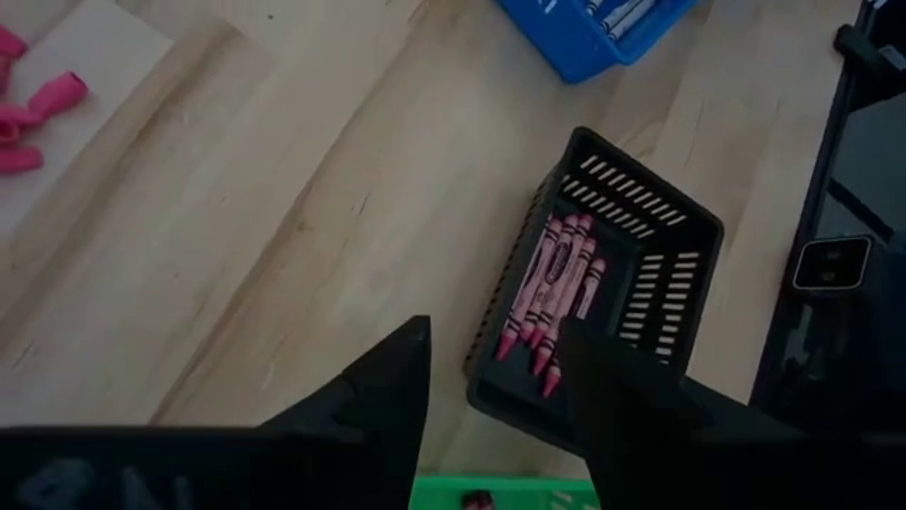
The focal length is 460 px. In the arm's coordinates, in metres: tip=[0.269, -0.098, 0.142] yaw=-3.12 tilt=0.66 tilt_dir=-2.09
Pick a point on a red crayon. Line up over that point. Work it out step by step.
Red crayon: at (555, 268)
Spot straight below the gripper: (371, 347)
Error right in the image ≈ 0.107 m
Error up in the image ≈ 0.048 m
Image right, in the arm's axes = (cos(yaw), sin(yaw)) = (cos(-3.12), sin(-3.12)) = (-1.000, -0.022)
Image up, in the arm's axes = (-sin(yaw), cos(yaw)) = (0.022, -1.000)
Move = error right × image right + error up × image up = 0.107 × (-1.000, -0.022) + 0.048 × (0.022, -1.000) = (-0.106, -0.050) m
New position = tip + move = (0.269, -0.098) + (-0.106, -0.050) = (0.163, -0.148) m
Length of the move = √((-0.106)² + (-0.050)²) = 0.117 m
Lined up already (within 0.02 m)? 0.117 ≥ 0.02, so no
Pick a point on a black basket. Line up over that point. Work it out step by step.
Black basket: at (656, 231)
Spot straight below the gripper: (371, 347)
Error right in the image ≈ 0.172 m
Error up in the image ≈ 0.072 m
Image right, in the arm's axes = (cos(yaw), sin(yaw)) = (cos(-3.12), sin(-3.12)) = (-1.000, -0.022)
Image up, in the arm's axes = (-sin(yaw), cos(yaw)) = (0.022, -1.000)
Move = error right × image right + error up × image up = 0.172 × (-1.000, -0.022) + 0.072 × (0.022, -1.000) = (-0.170, -0.076) m
New position = tip + move = (0.269, -0.098) + (-0.170, -0.076) = (0.099, -0.174) m
Length of the move = √((-0.170)² + (-0.076)²) = 0.186 m
Lined up already (within 0.02 m)? 0.186 ≥ 0.02, so no
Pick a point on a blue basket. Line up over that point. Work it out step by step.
Blue basket: at (555, 21)
Spot straight below the gripper: (371, 347)
Error right in the image ≈ 0.092 m
Error up in the image ≈ 0.190 m
Image right, in the arm's axes = (cos(yaw), sin(yaw)) = (cos(-3.12), sin(-3.12)) = (-1.000, -0.022)
Image up, in the arm's axes = (-sin(yaw), cos(yaw)) = (0.022, -1.000)
Move = error right × image right + error up × image up = 0.092 × (-1.000, -0.022) + 0.190 × (0.022, -1.000) = (-0.088, -0.192) m
New position = tip + move = (0.269, -0.098) + (-0.088, -0.192) = (0.181, -0.290) m
Length of the move = √((-0.088)² + (-0.192)²) = 0.211 m
Lined up already (within 0.02 m)? 0.211 ≥ 0.02, so no
